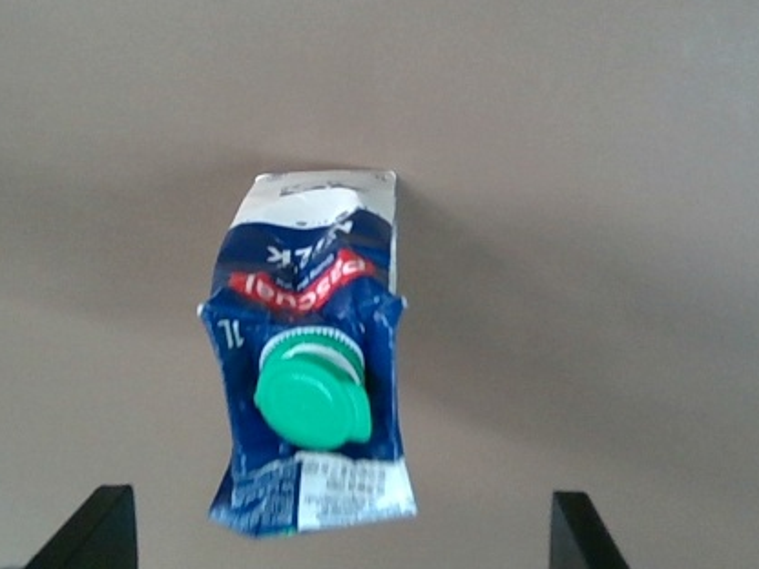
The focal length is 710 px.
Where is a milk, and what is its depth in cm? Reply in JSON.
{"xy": [311, 376], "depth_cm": 19.6}
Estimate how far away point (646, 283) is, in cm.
39.4
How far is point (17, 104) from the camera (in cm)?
35.9
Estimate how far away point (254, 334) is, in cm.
20.8
